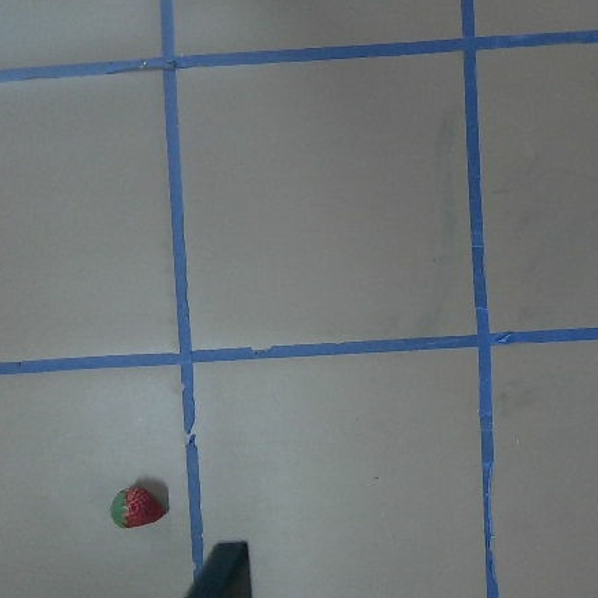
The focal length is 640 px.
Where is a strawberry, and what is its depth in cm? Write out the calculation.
Pixel: (135, 508)
Edge pixels: (130, 489), (142, 524)
Size in the image = √((142 − 130)² + (524 − 489)²) = 37 px
Physical size ≈ 2.9 cm
Depth = focal length × physical size ÷ size in the image = 640 × 2.9 ÷ 37 = 50.2 cm
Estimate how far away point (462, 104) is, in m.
0.51
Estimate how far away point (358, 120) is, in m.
0.51
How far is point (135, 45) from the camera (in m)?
0.51
